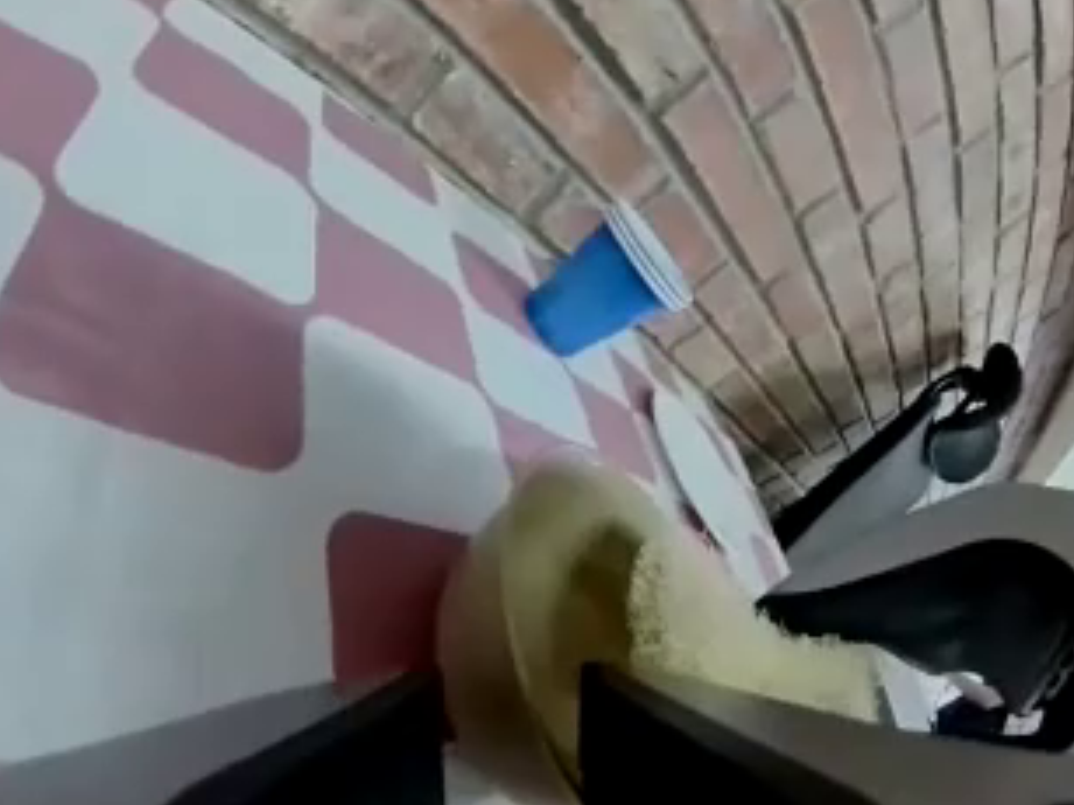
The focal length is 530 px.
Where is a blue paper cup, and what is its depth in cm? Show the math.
Pixel: (620, 281)
Endpoints: (567, 256), (634, 323)
Span in the image = sqrt((634 - 567)^2 + (323 - 256)^2) = 95 px
Physical span: about 5.5 cm
Distance from the camera = focal length * physical span / span in the image = 530 * 5.5 / 95 = 30.7 cm
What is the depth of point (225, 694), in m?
0.096
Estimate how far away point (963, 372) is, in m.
0.710
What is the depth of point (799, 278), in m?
0.509
